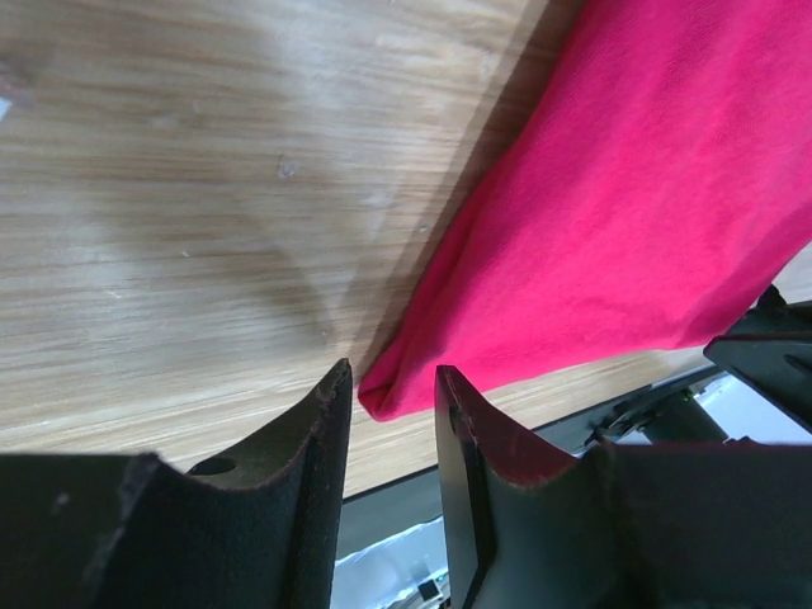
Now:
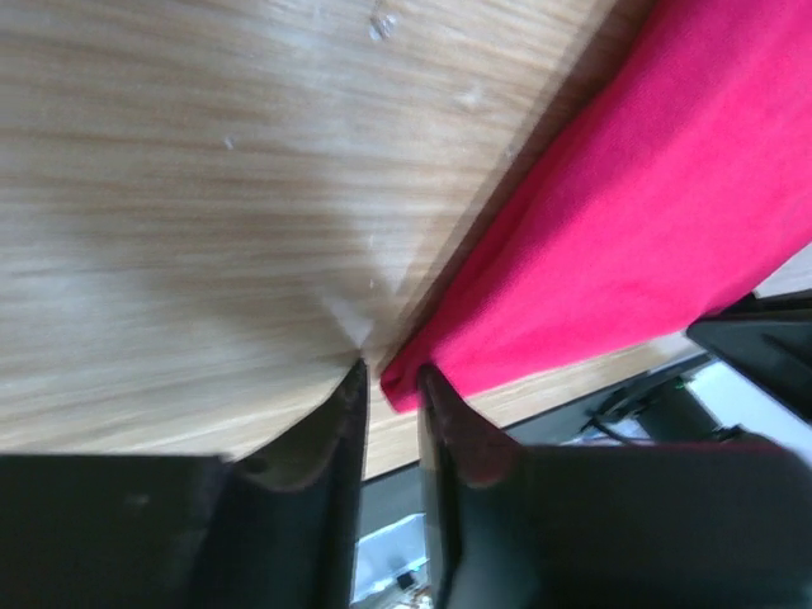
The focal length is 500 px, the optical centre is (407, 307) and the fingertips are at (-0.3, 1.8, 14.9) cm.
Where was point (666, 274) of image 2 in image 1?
[630, 290]
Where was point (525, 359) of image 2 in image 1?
[494, 371]
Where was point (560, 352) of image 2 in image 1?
[527, 364]
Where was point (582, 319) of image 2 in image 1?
[549, 332]
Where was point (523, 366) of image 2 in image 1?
[492, 377]
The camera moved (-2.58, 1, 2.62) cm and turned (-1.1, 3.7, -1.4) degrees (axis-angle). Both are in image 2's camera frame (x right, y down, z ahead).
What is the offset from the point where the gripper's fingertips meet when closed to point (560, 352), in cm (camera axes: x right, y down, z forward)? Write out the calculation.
Match in image 1: (527, 364)
Lens distortion: small
Without the rotation = (527, 364) rotated by (1.1, -3.7, 1.4) degrees = (492, 356)
Disparity in x = 492 − 560 = -68 px
Pixels from centre = 492 − 407 = 85 px
Depth = (focal length × move right − pixels from centre × move ahead) ÷ disparity = (500 × (-2.58) − 85 × 2.62) ÷ (-68) = (-1290 − 222.7) ÷ (-68) = -1512.7 ÷ (-68) = 22.2 cm
Right of the camera = (x − centre x) × depth ÷ focal length = (560 − 407) × 22.2 ÷ 500 = 6.8 cm
Down from the camera = (y − centre y) × depth ÷ focal length = (352 − 307) × 22.2 ÷ 500 = 2.0 cm
Offset = (right, down, depth) − fingertips = (6.8, 2.0, 22.2) − (-0.3, 1.8, 14.9) = (7.1, 0.2, 7.3) cm
Between the fingers? no
